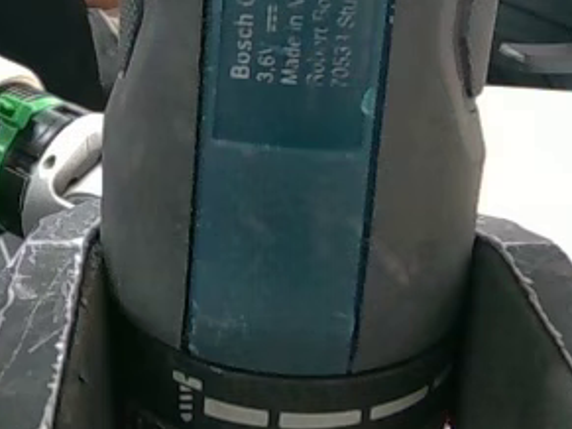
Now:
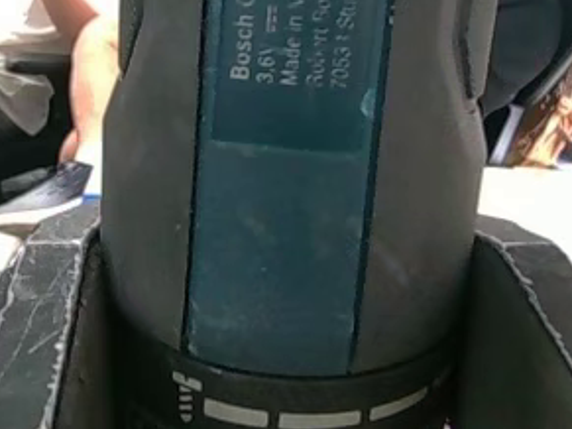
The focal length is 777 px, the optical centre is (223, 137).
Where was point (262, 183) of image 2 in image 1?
moved
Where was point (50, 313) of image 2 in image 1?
on the gripper
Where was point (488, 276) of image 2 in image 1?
on the gripper
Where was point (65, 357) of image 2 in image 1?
on the gripper
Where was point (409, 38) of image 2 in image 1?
on the gripper
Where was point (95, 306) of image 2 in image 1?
on the gripper
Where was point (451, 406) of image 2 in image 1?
on the gripper
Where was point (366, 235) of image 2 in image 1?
on the gripper
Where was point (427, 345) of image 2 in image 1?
on the gripper
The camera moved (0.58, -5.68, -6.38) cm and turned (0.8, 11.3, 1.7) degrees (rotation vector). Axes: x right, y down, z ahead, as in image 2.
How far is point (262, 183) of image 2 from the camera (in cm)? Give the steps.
Same point in image 1: it moved, so can't triangulate
Depth ≈ 6.7 cm
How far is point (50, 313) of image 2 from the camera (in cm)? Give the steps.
Same point in image 1: it moves with the camera, so can't triangulate
Depth ≈ 6.8 cm
